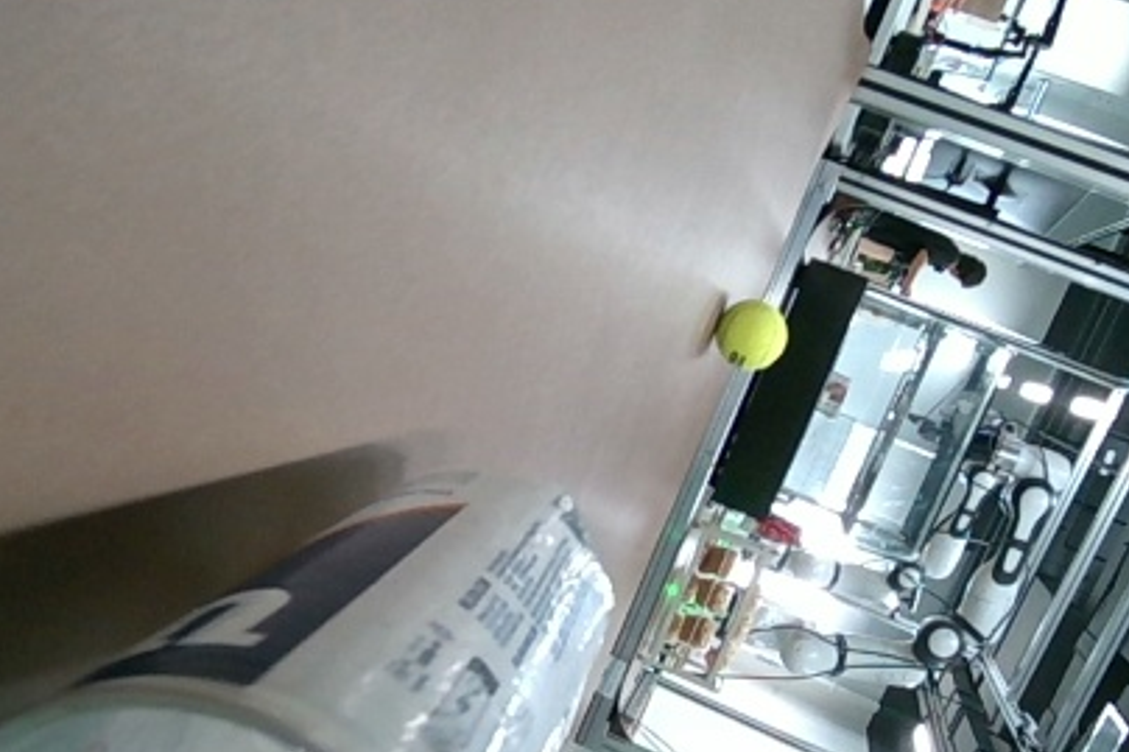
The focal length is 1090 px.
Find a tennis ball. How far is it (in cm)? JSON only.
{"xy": [747, 334], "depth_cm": 101.4}
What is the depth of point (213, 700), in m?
0.134
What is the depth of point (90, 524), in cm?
18.0
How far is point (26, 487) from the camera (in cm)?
16.0
